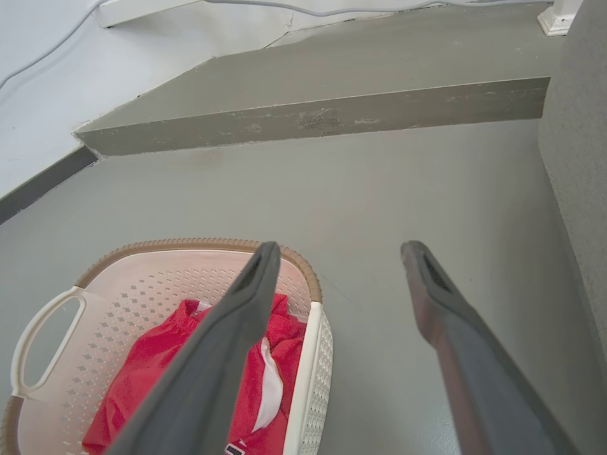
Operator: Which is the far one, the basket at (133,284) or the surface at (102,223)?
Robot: surface at (102,223)
